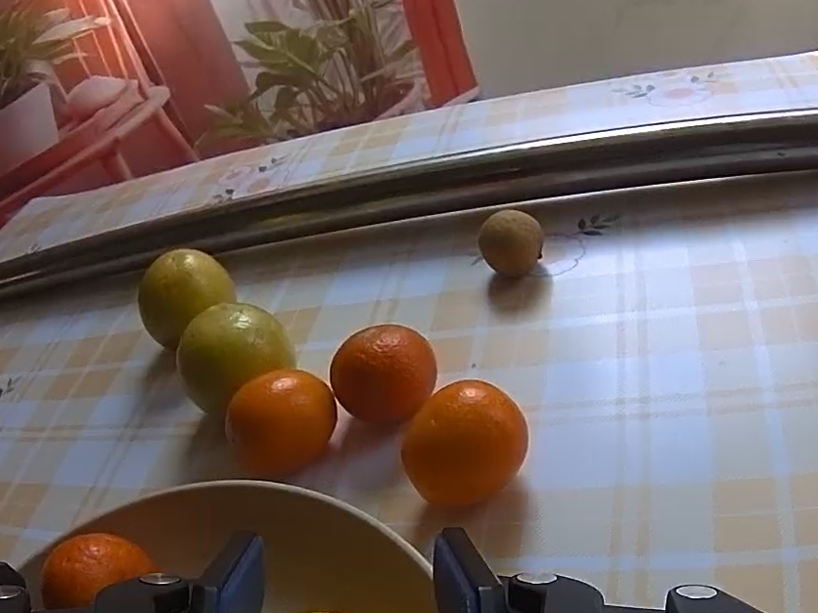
**Question:** Suppose a hand passes sideways just in front of the lens, blocking the tangerine at (385, 368) earlier than the yellow fruit at (184, 280). From which side, left or right, did it enter?
**Answer:** right

**Question:** If the tangerine at (385, 368) slid steadily leftward across the picture while the yellow fruit at (184, 280) stayed put, would their side-to-side gap shrink at first?
**Answer:** yes

**Question:** In pixel coordinates where y counts downward from the top row, which of the yellow fruit at (184, 280) or the orange at (467, 443) has the smaller y value?
**Answer:** the yellow fruit

**Question:** Cropping away the upper part of the picture bit by bit, which of the yellow fruit at (184, 280) or the orange at (467, 443) is the last to remain?
**Answer:** the orange

